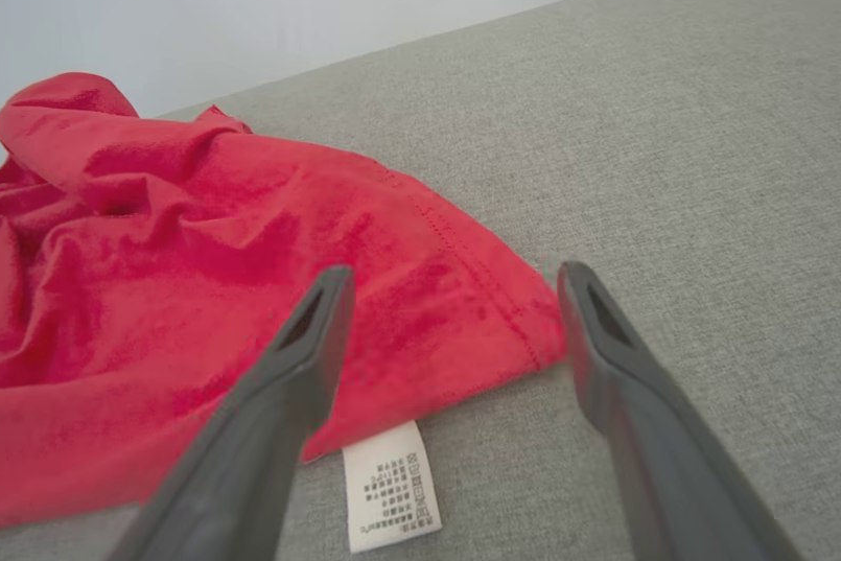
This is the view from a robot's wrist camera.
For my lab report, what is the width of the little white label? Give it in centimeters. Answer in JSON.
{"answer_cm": 2.6}
